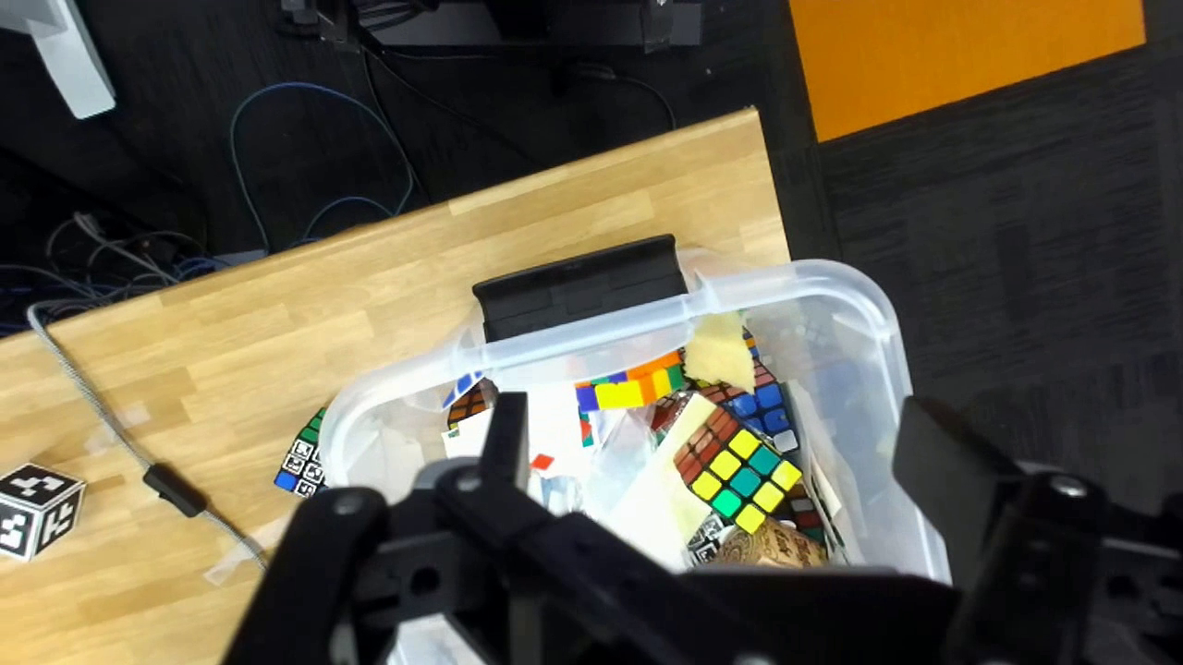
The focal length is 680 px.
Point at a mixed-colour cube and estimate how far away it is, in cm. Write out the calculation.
Pixel: (737, 474)
Opposite edges: (690, 435), (777, 506)
Span in the image = sqrt((777 - 690)**2 + (506 - 435)**2) = 112 px
True span ~ 7.5 cm
Distance from the camera = focal length * true span / span in the image = 680 * 7.5 / 112 = 45.5 cm
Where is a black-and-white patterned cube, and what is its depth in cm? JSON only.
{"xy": [39, 490], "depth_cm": 60.1}
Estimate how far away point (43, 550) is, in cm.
65.5
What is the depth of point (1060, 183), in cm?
129.6
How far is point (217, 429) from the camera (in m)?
0.628
